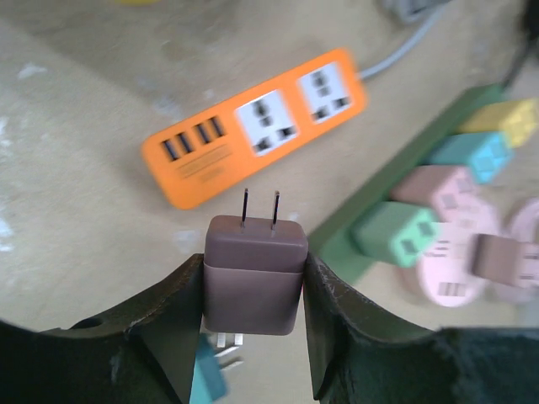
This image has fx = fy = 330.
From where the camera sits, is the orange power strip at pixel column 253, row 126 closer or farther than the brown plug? farther
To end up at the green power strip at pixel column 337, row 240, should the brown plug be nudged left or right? right
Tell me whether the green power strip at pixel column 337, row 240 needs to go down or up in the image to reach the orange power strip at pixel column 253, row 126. up
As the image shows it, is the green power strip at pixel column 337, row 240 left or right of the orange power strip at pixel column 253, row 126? right
